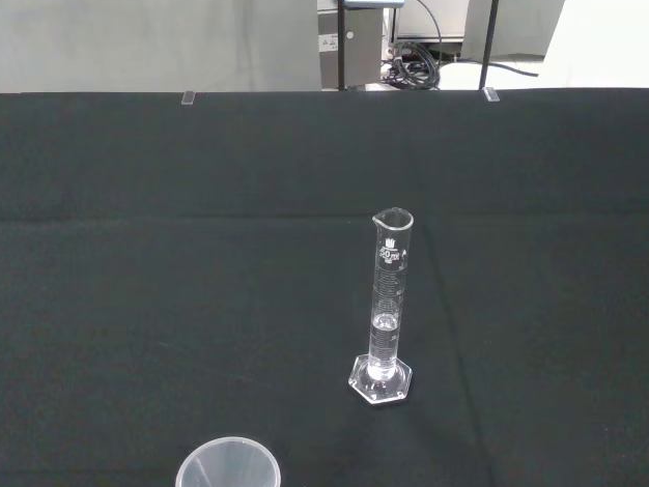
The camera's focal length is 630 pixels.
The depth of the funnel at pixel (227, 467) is 0.404 m.
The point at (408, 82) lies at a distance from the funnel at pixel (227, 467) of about 2.264 m.
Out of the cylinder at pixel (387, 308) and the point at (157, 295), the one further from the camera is the point at (157, 295).
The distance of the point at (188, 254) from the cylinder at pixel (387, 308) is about 0.305 m.
